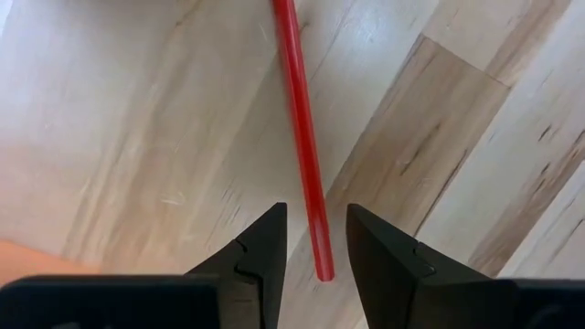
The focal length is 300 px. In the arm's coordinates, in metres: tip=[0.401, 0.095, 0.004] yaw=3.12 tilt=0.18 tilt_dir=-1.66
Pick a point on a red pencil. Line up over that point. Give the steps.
Red pencil: at (300, 137)
Going straight down, the gripper lands at: (319, 210)
Error right in the picture ≈ -0.008 m
Error up in the picture ≈ 0.029 m
Picture right, in the arm's axes = (cos(yaw), sin(yaw)) = (cos(3.12), sin(3.12)) = (-1.000, 0.022)
Picture up, in the arm's axes = (-sin(yaw), cos(yaw)) = (-0.022, -1.000)
Move = error right × picture right + error up × picture up = -0.008 × (-1.000, 0.022) + 0.029 × (-0.022, -1.000) = (0.007, -0.029) m
Goal = tip + move = (0.401, 0.095) + (0.007, -0.029) = (0.408, 0.066) m
Length of the move = √(0.007² + (-0.029)²) = 0.030 m
Lined up before the move (within 0.02 m)? 0.030 ≥ 0.02, so no
